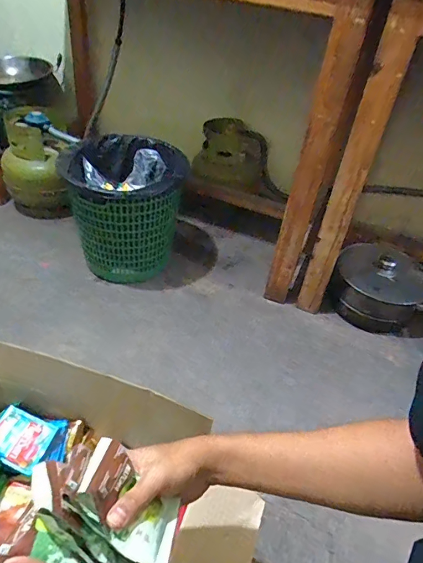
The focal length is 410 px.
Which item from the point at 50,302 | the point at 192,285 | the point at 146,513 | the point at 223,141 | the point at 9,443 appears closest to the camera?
the point at 146,513

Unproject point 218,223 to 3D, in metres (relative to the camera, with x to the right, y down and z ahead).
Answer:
(0.024, -0.198, 1.408)

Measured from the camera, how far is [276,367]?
1.016 m

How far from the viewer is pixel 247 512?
0.546 meters

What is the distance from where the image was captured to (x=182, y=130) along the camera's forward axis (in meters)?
1.759

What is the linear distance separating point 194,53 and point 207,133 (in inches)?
10.24

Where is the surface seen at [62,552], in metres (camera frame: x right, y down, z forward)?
(-0.125, 0.227, 0.345)

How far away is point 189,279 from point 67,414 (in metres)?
0.608

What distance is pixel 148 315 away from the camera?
1109 millimetres

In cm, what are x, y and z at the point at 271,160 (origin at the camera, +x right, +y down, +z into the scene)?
(22.4, -45.7, 154.9)

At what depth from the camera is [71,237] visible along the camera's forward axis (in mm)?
1329

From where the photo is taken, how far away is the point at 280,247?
1.080m

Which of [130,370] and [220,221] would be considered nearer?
[130,370]

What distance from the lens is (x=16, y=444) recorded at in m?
0.613

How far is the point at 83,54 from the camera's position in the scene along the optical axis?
1624 millimetres

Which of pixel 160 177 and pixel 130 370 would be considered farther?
pixel 160 177

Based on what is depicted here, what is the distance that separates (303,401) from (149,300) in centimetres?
49.1

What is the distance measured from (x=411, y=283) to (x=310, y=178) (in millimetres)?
442

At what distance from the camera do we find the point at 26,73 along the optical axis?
5.601 ft

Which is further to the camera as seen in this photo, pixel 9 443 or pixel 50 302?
pixel 50 302

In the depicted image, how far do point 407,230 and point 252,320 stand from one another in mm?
786

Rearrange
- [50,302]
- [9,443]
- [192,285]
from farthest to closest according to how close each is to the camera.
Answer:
1. [192,285]
2. [50,302]
3. [9,443]

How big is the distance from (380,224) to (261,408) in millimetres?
928
